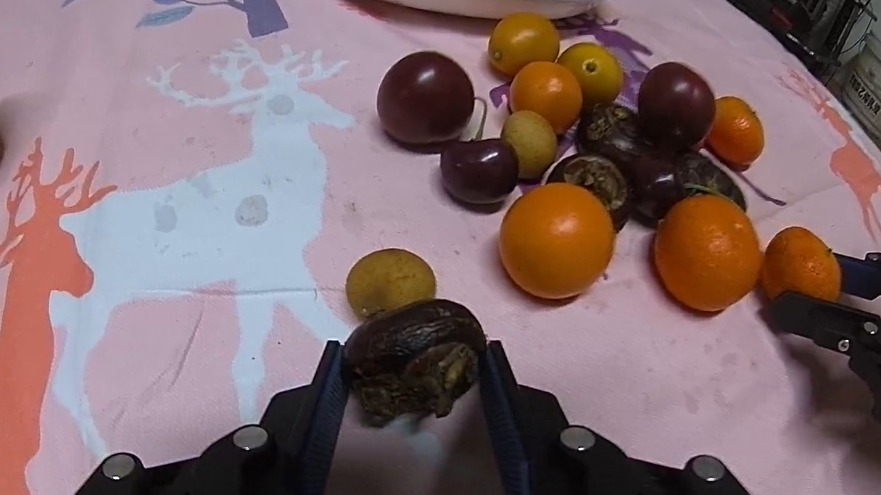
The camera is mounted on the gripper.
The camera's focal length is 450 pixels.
(1) In standard image coordinates, where y grows downward, which of the yellow fruit located at (597,70) or the dark wrinkled fruit located at (412,358) has the larger y value?
Solution: The dark wrinkled fruit
(2) If this image were projected onto a thin translucent screen, which side of the dark wrinkled fruit located at (412,358) would the yellow fruit located at (597,70) seem to be on, left or right, to someone standing beside the projector?
Solution: Right
(3) Facing the camera, which way do I nudge the dark wrinkled fruit located at (412,358) so it gets nearer the yellow fruit located at (597,70), my right or left?
Solution: Left
(4) Going from the bottom of the image toward the top, which do you get to later: the dark wrinkled fruit located at (412,358) or the yellow fruit located at (597,70)?
Solution: The yellow fruit
